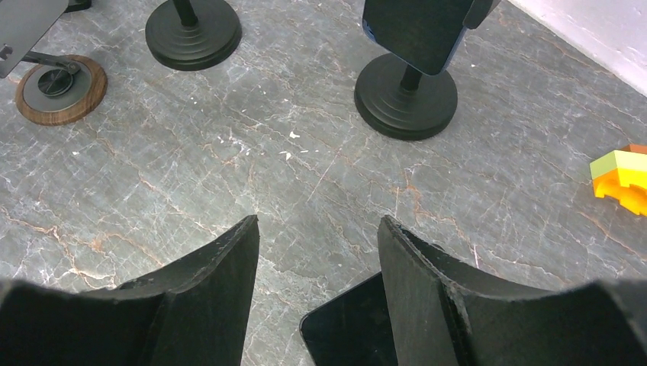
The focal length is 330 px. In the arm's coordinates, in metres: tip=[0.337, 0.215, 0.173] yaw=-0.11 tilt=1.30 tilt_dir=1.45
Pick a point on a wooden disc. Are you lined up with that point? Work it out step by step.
Wooden disc: at (46, 118)
Going straight down, the gripper lands at: (313, 274)
Offset right in the image: about -0.285 m
Offset up in the image: about 0.159 m
Image right, in the arm's axes = (cos(yaw), sin(yaw)) = (cos(-0.11), sin(-0.11)) = (0.994, -0.110)
Image up, in the arm's axes = (-sin(yaw), cos(yaw)) = (0.110, 0.994)
Move = offset right * image right + offset up * image up = -0.285 * (0.994, -0.110) + 0.159 * (0.110, 0.994) = (-0.266, 0.189) m
New position = tip + move = (0.337, 0.215) + (-0.266, 0.189) = (0.071, 0.404) m
Length of the move = sqrt((-0.266)^2 + 0.189^2) = 0.326 m
Lined up (within 0.02 m)? 0.326 >= 0.02, so no
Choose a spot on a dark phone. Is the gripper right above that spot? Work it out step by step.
Dark phone: at (416, 27)
Going straight down, the gripper lands at: (313, 274)
Offset right in the image: about 0.065 m
Offset up in the image: about 0.138 m
Image right, in the arm's axes = (cos(yaw), sin(yaw)) = (cos(-0.11), sin(-0.11)) = (0.994, -0.110)
Image up, in the arm's axes = (-sin(yaw), cos(yaw)) = (0.110, 0.994)
Move = offset right * image right + offset up * image up = 0.065 * (0.994, -0.110) + 0.138 * (0.110, 0.994) = (0.080, 0.130) m
New position = tip + move = (0.337, 0.215) + (0.080, 0.130) = (0.417, 0.345) m
Length of the move = sqrt(0.080^2 + 0.130^2) = 0.153 m
Lined up (within 0.02 m)? 0.153 >= 0.02, so no
